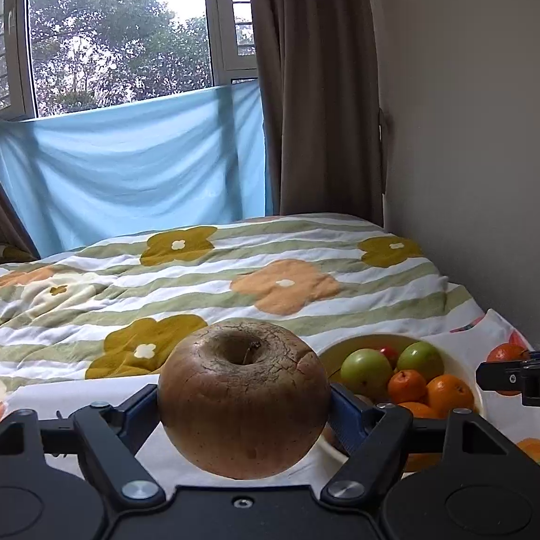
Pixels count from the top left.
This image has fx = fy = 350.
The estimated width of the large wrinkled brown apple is 6.5cm.
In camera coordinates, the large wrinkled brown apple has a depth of 11.6cm.
